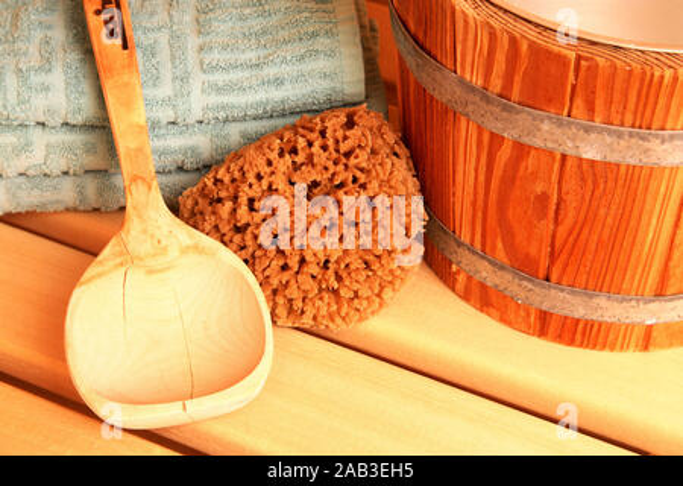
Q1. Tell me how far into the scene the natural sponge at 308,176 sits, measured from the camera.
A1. Maybe 72 centimetres.

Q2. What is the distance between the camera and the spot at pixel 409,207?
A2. It's 73 centimetres away.

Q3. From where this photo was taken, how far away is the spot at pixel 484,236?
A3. About 72 centimetres from the camera.

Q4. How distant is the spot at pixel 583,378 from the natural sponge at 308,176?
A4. My estimate is 19 centimetres.

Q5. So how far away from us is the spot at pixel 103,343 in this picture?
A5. The depth is 71 centimetres.

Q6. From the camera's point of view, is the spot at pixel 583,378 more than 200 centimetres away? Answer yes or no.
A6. No.

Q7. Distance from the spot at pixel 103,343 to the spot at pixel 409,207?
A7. Best guess: 18 centimetres.

